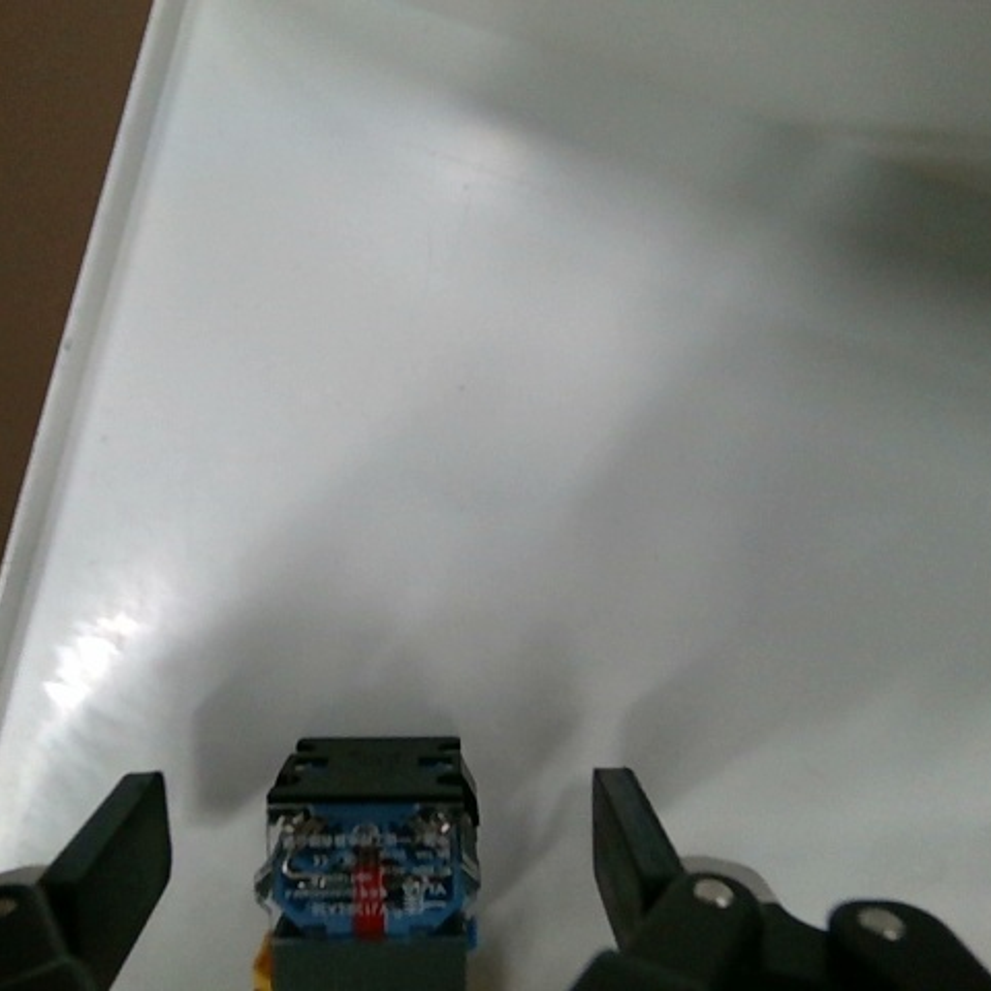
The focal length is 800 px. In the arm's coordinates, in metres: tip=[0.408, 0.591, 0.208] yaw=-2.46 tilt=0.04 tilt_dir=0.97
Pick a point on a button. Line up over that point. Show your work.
Button: at (370, 868)
Going straight down, the gripper lands at: (380, 789)
Gap right in the image ~ 0.000 m
Gap up in the image ~ -0.001 m
Image right, in the arm's axes = (cos(yaw), sin(yaw)) = (cos(-2.46), sin(-2.46)) = (-0.777, -0.630)
Image up, in the arm's axes = (-sin(yaw), cos(yaw)) = (0.630, -0.777)
Move = gap right * image right + gap up * image up = 0.000 * (-0.777, -0.630) + (-0.001) * (0.630, -0.777) = (-0.001, 0.001) m
Goal = tip + move = (0.408, 0.591) + (-0.001, 0.001) = (0.407, 0.592) m
Distance to move = sqrt((-0.001)**2 + 0.001**2) = 0.001 m
Already lined up (within 0.02 m)? 0.001 < 0.02, so yes
